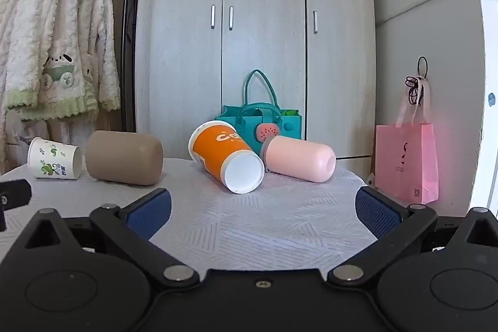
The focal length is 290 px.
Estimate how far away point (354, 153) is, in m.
1.267
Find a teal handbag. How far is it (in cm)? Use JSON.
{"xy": [255, 121], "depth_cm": 94.8}
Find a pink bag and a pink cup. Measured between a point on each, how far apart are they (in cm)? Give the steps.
Pink bag: pixel (405, 163), depth ≈ 89.6 cm
Pink cup: pixel (296, 158), depth ≈ 43.2 cm
Gap across the image ≈ 45.1 cm
Depth gap = 89.6 - 43.2 = 46.4 cm
Distance = √(gap across the image² + depth gap²) = √(45.1² + 46.4²) = 64.7 cm
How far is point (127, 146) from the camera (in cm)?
36.6
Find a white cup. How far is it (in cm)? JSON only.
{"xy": [50, 160], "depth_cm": 34.4}
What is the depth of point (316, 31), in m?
1.158
